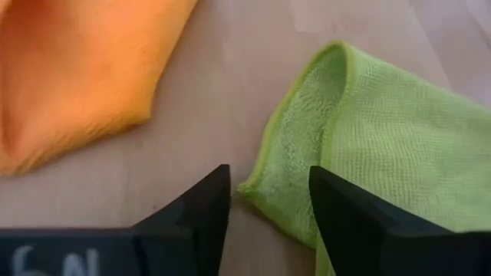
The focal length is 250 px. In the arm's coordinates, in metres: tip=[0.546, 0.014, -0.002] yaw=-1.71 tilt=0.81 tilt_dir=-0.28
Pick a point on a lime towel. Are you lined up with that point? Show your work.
Lime towel: pixel (399, 138)
Going straight down, the gripper lands at: (268, 178)
Offset right in the image ≈ 0.066 m
Offset up in the image ≈ 0.021 m
Image right, in the arm's axes = (cos(yaw), sin(yaw)) = (cos(-1.71), sin(-1.71)) = (-0.139, -0.990)
Image up, in the arm's axes = (-sin(yaw), cos(yaw)) = (0.990, -0.139)
Move = offset right · image right + offset up · image up = 0.066 · (-0.139, -0.990) + 0.021 · (0.990, -0.139) = (0.012, -0.068) m
New position = tip + move = (0.546, 0.014) + (0.012, -0.068) = (0.558, -0.054) m
Distance to move = √(0.012² + (-0.068)²) = 0.069 m
Lined up (within 0.02 m)? 0.069 ≥ 0.02, so no
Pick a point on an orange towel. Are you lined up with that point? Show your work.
Orange towel: pixel (77, 77)
Going straight down, the gripper lands at: (268, 178)
Offset right in the image ≈ -0.083 m
Offset up in the image ≈ 0.037 m
Image right, in the arm's axes = (cos(yaw), sin(yaw)) = (cos(-1.71), sin(-1.71)) = (-0.139, -0.990)
Image up, in the arm's axes = (-sin(yaw), cos(yaw)) = (0.990, -0.139)
Move = offset right · image right + offset up · image up = -0.083 · (-0.139, -0.990) + 0.037 · (0.990, -0.139) = (0.048, 0.077) m
New position = tip + move = (0.546, 0.014) + (0.048, 0.077) = (0.594, 0.091) m
Distance to move = √(0.048² + 0.077²) = 0.091 m
Lined up (within 0.02 m)? 0.091 ≥ 0.02, so no
